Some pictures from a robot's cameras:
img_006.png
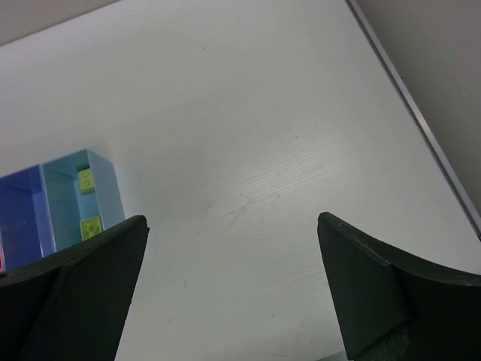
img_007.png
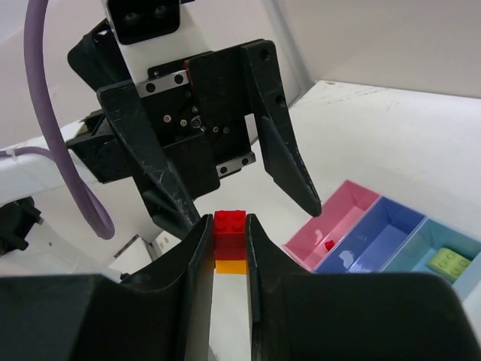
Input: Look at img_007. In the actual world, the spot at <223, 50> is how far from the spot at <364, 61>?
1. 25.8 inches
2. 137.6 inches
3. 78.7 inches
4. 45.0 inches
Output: 1
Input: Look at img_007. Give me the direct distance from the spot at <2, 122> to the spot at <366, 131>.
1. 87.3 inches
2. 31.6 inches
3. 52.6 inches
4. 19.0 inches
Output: 2
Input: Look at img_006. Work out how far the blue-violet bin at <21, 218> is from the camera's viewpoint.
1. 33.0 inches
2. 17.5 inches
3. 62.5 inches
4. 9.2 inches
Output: 2
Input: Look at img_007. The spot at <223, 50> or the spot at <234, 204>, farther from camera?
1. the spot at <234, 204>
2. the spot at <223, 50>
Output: 1
